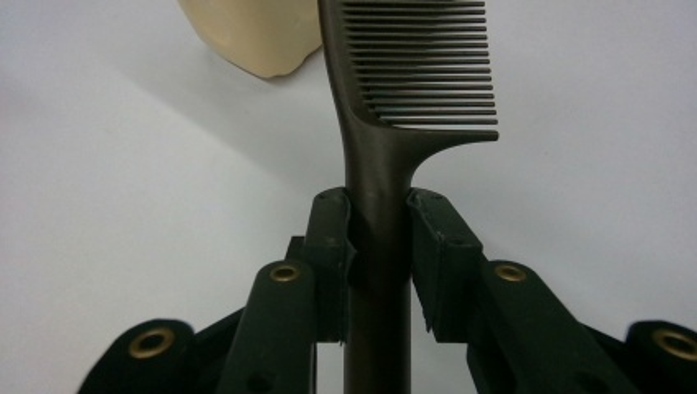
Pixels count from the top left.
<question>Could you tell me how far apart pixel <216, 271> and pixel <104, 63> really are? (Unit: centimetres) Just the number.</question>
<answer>18.5</answer>
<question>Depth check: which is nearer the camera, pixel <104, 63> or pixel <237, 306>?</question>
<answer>pixel <237, 306></answer>
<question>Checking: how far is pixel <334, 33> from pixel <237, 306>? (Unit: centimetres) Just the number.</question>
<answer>13.8</answer>
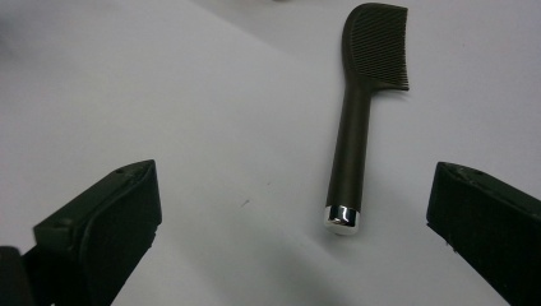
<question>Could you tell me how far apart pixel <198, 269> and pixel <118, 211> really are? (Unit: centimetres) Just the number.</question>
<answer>10.3</answer>
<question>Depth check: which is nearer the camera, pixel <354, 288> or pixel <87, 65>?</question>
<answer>pixel <354, 288></answer>
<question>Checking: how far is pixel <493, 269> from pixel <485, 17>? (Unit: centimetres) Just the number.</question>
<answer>26.1</answer>
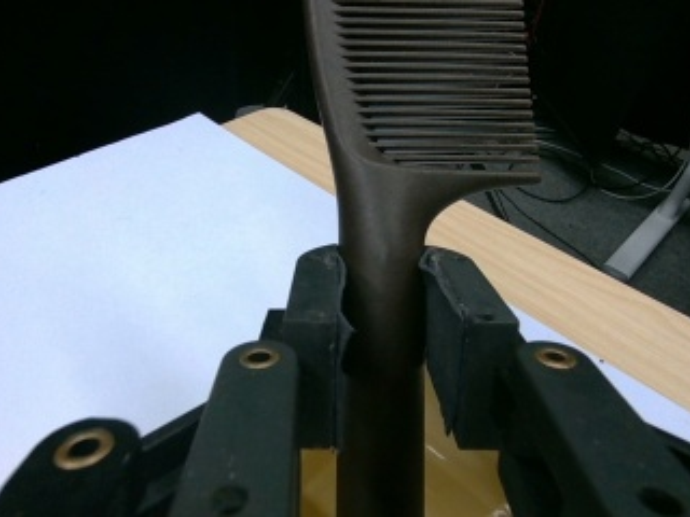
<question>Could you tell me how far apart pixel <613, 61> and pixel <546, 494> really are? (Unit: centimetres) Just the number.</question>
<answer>147.6</answer>
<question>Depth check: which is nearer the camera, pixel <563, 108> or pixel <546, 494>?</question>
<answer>pixel <546, 494></answer>
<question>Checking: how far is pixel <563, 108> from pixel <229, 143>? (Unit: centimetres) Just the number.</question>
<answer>132.9</answer>
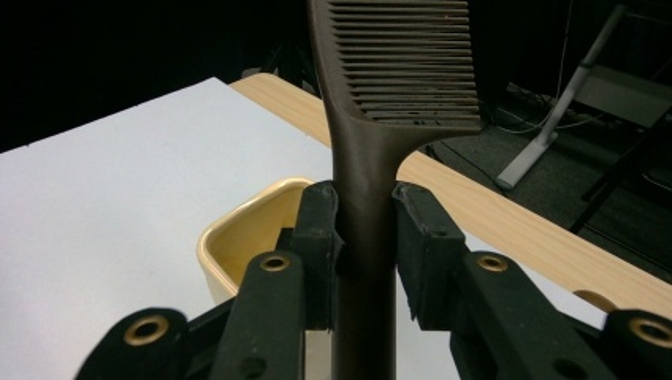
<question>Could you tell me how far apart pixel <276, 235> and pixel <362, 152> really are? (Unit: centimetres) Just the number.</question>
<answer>16.6</answer>
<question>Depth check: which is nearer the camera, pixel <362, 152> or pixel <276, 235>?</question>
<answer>pixel <362, 152></answer>
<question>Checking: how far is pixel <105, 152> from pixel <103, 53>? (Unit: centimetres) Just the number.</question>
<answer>59.2</answer>
